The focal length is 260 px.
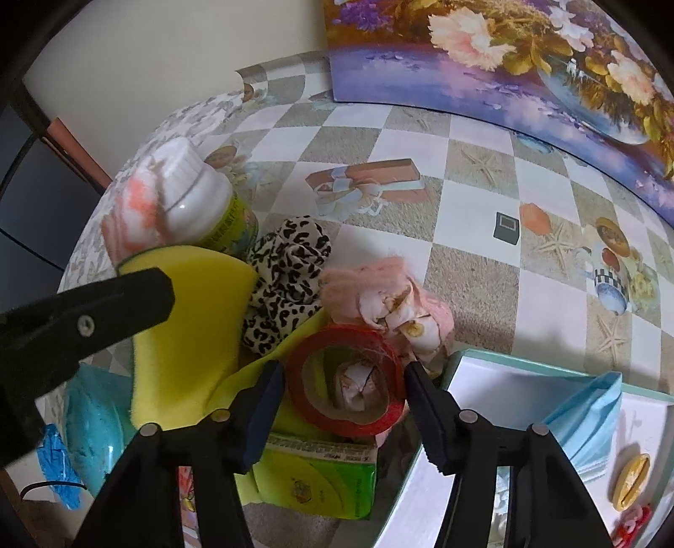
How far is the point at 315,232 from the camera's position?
0.15 m

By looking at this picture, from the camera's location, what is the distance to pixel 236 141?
0.26 m

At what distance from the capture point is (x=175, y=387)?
100mm

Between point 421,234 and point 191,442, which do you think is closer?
point 191,442

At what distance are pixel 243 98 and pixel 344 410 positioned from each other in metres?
0.45

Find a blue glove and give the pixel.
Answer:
[57, 468]

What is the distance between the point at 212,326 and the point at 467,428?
0.370 feet

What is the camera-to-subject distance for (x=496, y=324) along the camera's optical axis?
0.453 feet

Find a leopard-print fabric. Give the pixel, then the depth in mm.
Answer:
(287,278), 140 mm

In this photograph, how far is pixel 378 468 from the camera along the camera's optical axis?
124 millimetres

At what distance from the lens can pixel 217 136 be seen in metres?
0.28

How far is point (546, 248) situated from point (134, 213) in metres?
0.26

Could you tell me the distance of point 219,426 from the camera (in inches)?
2.63

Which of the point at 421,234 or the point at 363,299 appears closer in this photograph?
the point at 363,299

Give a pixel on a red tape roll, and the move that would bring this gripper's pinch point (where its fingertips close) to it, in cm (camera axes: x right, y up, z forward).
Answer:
[346, 384], offset (0.1, -0.7, -0.5)

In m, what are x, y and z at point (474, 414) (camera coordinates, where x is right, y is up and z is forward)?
(0.045, -0.039, 0.072)

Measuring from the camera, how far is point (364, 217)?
180 millimetres

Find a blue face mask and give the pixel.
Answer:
(586, 417)

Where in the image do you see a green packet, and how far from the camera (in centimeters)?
(320, 476), 10.0 centimeters

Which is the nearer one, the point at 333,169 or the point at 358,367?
the point at 358,367

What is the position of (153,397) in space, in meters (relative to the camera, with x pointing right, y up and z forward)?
(-0.090, -0.048, 0.094)

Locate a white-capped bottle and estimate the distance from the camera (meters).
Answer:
[198, 198], 0.118 meters

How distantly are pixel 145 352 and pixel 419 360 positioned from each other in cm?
13.0
